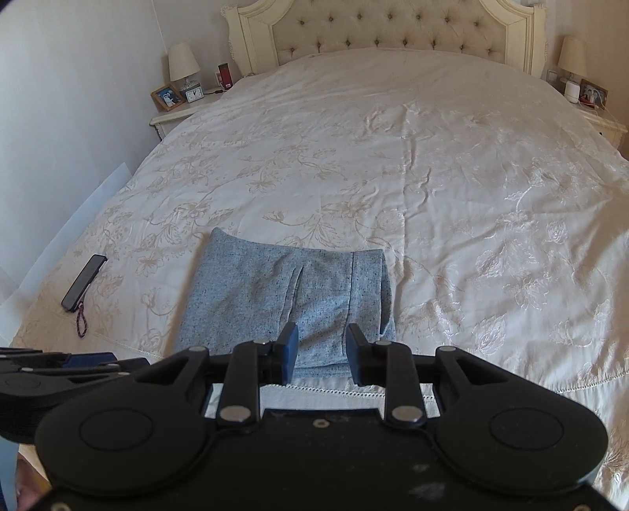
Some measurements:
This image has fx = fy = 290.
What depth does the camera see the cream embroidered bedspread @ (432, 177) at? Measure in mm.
574
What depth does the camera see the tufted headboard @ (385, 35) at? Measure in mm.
1265
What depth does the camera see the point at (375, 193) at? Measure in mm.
557
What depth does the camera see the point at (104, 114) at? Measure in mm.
1176
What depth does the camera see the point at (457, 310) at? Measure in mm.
374
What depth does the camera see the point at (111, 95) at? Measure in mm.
1185
